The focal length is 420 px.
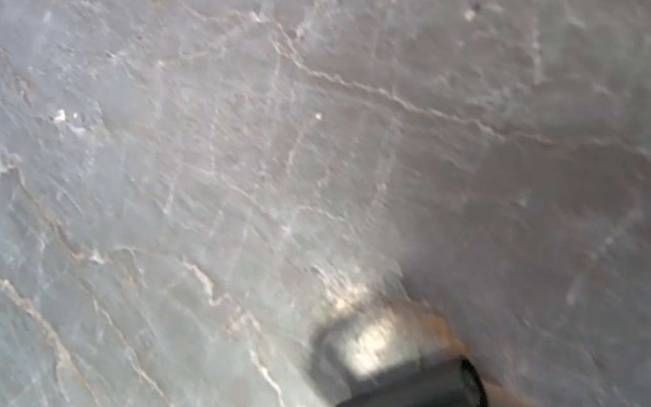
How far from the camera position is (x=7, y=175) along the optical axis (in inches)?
6.29

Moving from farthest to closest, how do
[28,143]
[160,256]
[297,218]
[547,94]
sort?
[28,143], [160,256], [297,218], [547,94]

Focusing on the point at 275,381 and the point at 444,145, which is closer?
the point at 444,145

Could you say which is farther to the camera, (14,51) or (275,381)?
(14,51)

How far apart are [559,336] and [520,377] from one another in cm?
1.2

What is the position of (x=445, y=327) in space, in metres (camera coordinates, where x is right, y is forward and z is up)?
(0.028, 0.095, -0.026)

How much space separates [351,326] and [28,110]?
5.07 inches

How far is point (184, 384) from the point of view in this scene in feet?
0.44

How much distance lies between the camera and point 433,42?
0.09 meters

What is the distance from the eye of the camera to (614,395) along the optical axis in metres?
0.08

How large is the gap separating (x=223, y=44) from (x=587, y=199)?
9.3 cm

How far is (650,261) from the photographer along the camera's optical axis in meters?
0.08

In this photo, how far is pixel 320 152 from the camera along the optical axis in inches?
4.10

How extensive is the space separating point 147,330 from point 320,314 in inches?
2.45

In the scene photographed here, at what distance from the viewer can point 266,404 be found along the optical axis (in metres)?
0.12

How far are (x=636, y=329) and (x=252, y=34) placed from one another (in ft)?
0.35

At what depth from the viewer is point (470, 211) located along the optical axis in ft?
0.29

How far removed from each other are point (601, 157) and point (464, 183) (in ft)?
0.09

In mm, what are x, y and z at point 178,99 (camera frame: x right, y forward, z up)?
(-40, 122, 27)

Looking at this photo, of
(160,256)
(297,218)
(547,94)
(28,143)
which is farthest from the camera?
(28,143)

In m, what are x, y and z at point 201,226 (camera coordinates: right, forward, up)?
(-0.034, 0.123, -0.006)

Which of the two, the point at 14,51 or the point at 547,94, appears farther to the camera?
the point at 14,51

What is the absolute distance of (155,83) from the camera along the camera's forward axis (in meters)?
0.12
